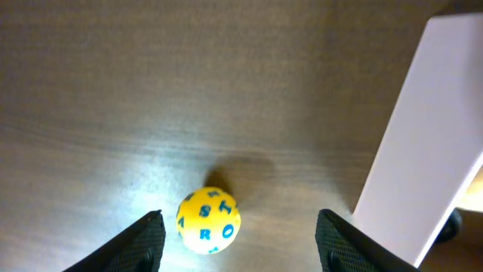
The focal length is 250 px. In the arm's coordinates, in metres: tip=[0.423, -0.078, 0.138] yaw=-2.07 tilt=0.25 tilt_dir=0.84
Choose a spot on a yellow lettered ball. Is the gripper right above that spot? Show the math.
Yellow lettered ball: pixel (208, 220)
Where the gripper would land: (280, 113)
Error right in the image ≈ -0.054 m
Error up in the image ≈ -0.091 m
Image right, in the arm's axes = (cos(yaw), sin(yaw)) = (cos(-2.07), sin(-2.07)) = (-0.479, -0.878)
Image up, in the arm's axes = (-sin(yaw), cos(yaw)) = (0.878, -0.479)
Move = error right × image right + error up × image up = -0.054 × (-0.479, -0.878) + (-0.091) × (0.878, -0.479) = (-0.054, 0.091) m
Target = tip + move = (0.423, -0.078) + (-0.054, 0.091) = (0.369, 0.013) m
Length of the move = √((-0.054)² + 0.091²) = 0.106 m
Lined up (within 0.02 m)? 0.106 ≥ 0.02, so no
